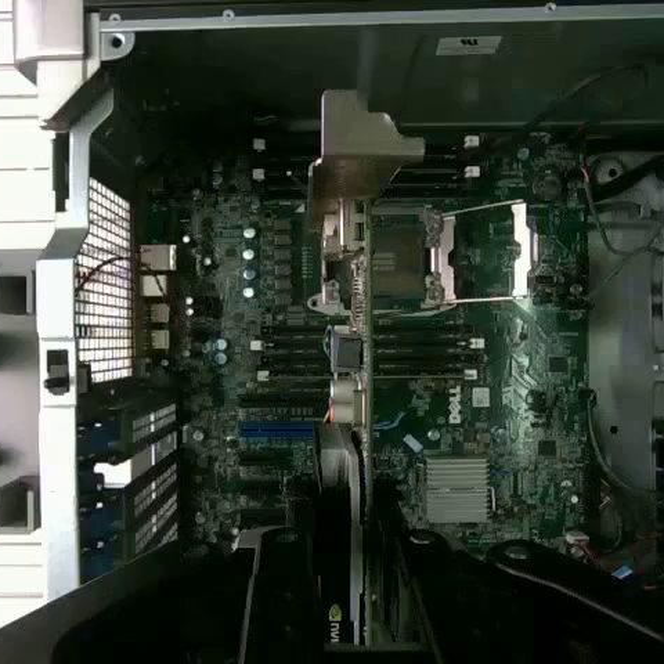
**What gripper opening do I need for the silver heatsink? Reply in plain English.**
Around 4.3 cm, I'd say.

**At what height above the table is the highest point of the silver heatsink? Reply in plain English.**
It reaches 2.0 cm.

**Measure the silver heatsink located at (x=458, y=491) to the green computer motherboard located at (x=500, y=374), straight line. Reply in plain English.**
About 8.6 cm.

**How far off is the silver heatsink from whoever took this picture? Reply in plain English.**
Roughly 37.3 cm.

